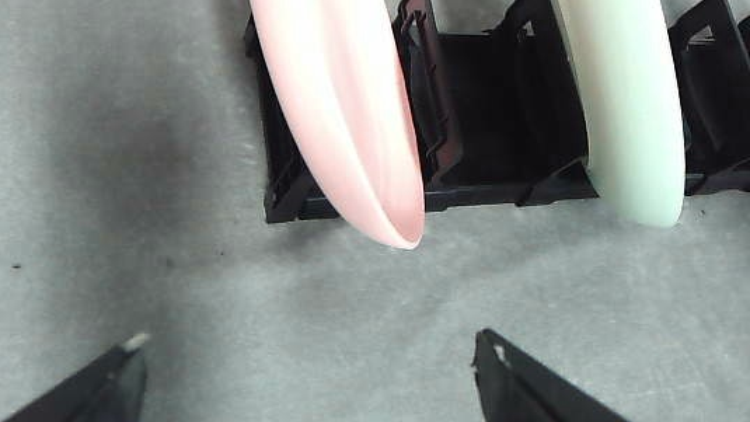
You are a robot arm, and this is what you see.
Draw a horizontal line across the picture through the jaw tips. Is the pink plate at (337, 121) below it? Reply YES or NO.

NO.

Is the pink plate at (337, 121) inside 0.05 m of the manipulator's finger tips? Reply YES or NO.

NO.

